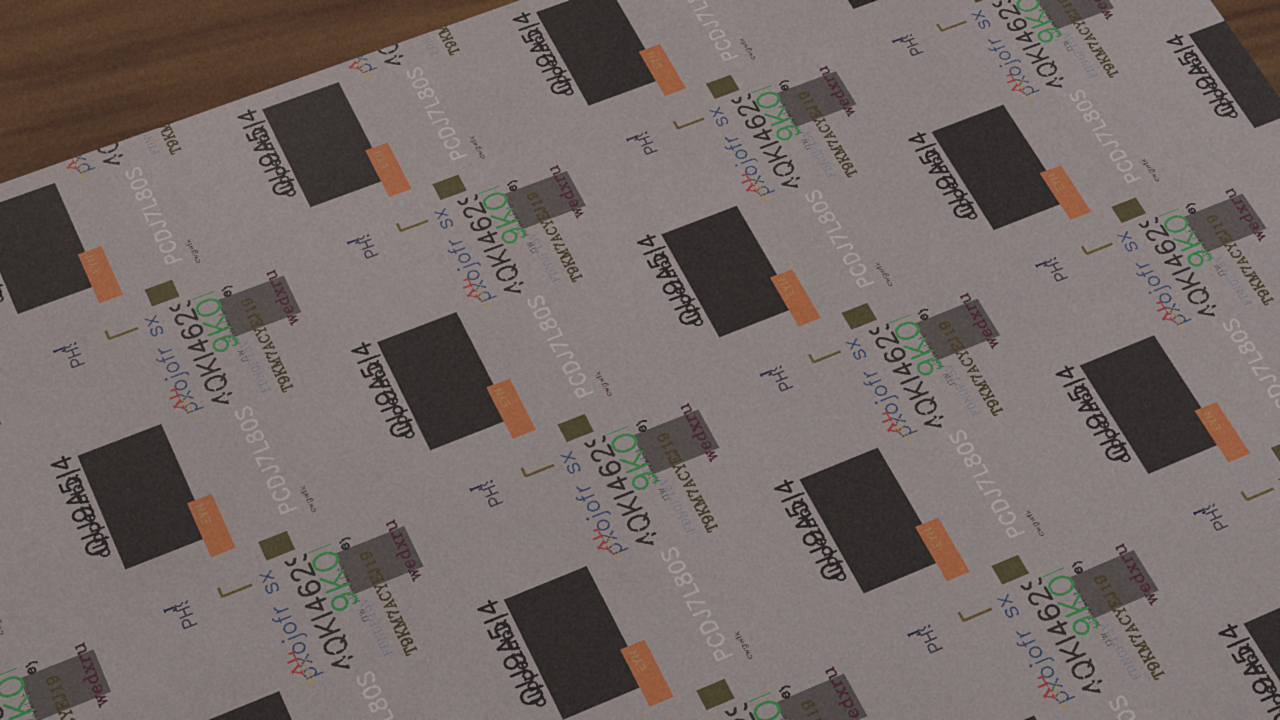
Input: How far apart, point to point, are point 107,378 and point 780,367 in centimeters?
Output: 11.0 cm
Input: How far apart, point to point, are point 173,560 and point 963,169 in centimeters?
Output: 15.0 cm
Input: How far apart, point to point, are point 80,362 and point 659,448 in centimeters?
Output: 9.6 cm
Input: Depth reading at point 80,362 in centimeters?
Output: 47.1 cm
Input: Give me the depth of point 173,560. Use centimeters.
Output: 45.3 cm
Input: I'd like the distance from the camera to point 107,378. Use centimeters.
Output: 46.9 cm
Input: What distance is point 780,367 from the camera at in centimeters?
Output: 47.4 cm
